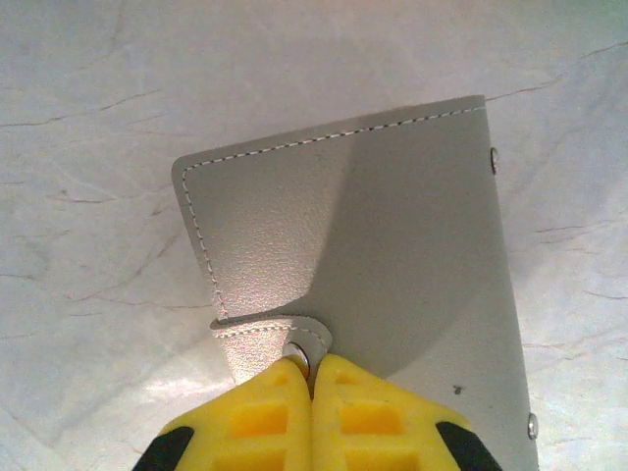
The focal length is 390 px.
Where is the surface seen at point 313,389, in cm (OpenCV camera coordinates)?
(0.1, 3.3, 8.2)

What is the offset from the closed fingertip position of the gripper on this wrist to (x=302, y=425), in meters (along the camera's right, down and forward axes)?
(-0.002, -0.004, -0.030)

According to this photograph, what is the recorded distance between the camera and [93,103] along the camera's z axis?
0.105 meters

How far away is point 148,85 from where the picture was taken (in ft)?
0.351

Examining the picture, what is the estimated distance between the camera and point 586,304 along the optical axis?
0.464 feet

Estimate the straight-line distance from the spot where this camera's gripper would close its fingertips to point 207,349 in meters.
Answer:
0.042

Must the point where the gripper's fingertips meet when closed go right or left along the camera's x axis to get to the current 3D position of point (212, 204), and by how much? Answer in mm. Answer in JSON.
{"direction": "left", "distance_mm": 23}

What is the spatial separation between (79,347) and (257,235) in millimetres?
69

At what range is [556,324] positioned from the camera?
0.461ft

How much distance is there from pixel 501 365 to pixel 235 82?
4.09 inches

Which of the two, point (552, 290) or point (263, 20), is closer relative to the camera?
point (263, 20)

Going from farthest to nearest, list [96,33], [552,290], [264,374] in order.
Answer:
[552,290]
[96,33]
[264,374]

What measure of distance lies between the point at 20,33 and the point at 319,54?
3.15 inches

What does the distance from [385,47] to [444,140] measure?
0.154ft

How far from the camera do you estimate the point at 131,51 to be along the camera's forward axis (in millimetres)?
105

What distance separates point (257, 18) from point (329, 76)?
2.6cm

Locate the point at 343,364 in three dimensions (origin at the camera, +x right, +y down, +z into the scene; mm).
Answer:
(8, 29, 87)

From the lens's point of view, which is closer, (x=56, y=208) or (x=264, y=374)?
(x=264, y=374)

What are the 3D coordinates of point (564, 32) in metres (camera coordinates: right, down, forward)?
(0.084, -0.067, 0.126)

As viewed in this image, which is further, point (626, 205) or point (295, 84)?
point (626, 205)

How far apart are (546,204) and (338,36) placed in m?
0.090

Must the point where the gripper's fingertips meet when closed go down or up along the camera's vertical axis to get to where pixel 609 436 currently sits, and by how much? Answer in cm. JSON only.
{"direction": "down", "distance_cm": 4.4}

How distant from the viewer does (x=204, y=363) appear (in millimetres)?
120

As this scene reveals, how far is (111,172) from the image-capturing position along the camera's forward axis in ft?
0.356

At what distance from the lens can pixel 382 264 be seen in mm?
89

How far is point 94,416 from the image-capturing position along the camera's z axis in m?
0.117

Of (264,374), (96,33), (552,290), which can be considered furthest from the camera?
(552,290)
